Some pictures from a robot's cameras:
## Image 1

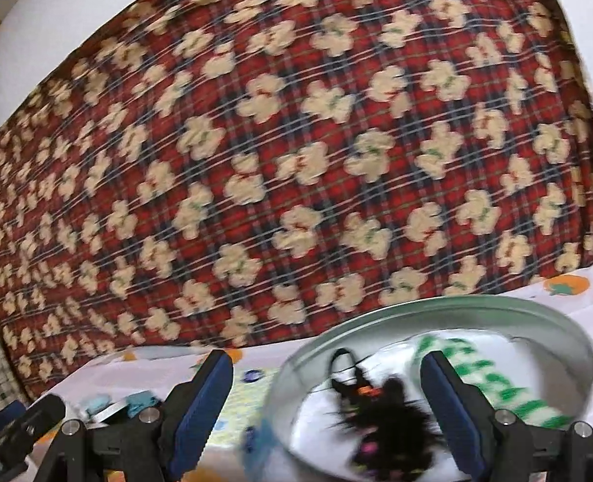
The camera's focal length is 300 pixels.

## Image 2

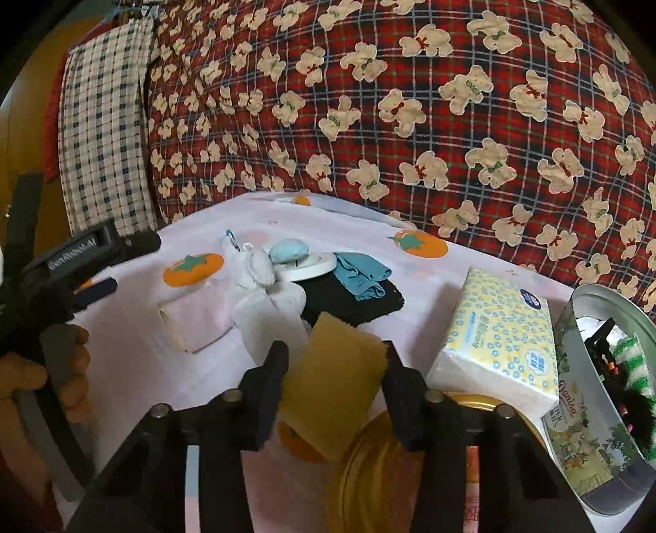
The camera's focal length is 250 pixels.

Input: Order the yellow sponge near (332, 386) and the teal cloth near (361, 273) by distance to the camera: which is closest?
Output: yellow sponge
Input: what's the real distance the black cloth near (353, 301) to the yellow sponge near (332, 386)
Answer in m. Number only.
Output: 0.120
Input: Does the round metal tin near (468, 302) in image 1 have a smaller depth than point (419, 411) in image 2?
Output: No
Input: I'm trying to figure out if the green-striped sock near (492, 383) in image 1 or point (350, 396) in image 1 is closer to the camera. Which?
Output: green-striped sock near (492, 383) in image 1
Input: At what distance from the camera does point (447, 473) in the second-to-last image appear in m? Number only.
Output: 0.128
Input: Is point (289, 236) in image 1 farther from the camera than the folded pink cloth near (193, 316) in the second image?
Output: Yes
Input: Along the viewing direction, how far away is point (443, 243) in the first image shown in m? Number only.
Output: 0.412
